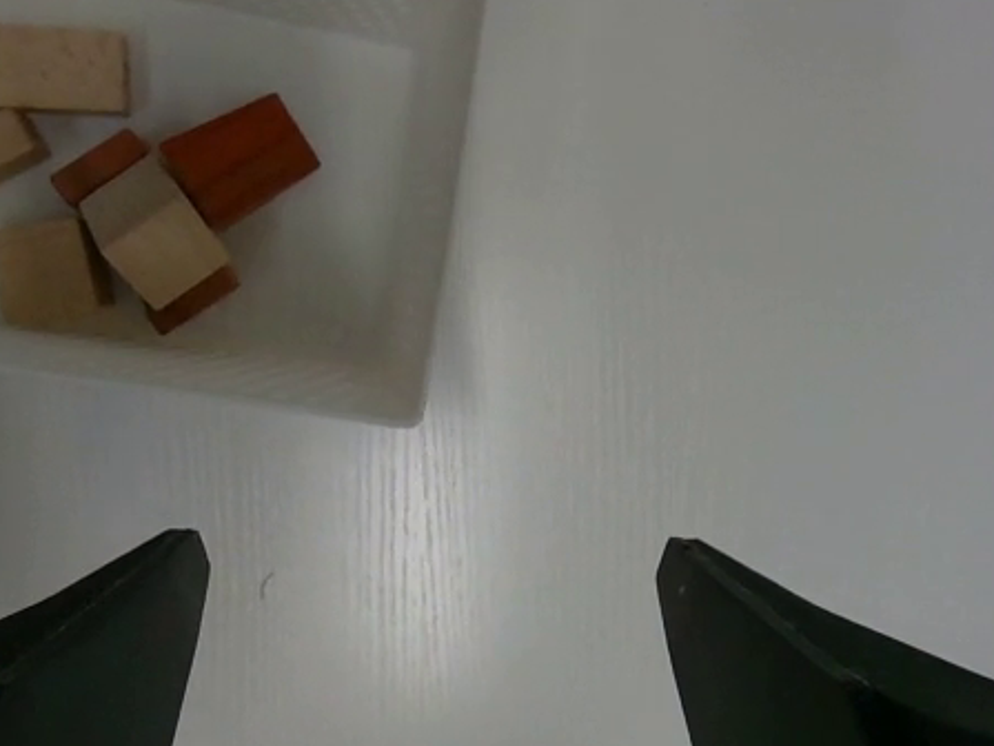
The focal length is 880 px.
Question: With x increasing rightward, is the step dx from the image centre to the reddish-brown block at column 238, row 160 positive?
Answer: No

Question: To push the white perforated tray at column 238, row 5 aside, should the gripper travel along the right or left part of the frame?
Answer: Left

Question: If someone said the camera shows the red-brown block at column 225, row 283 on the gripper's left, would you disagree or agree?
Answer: Agree

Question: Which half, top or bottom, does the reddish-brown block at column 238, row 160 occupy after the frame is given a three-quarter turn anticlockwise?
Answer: Top

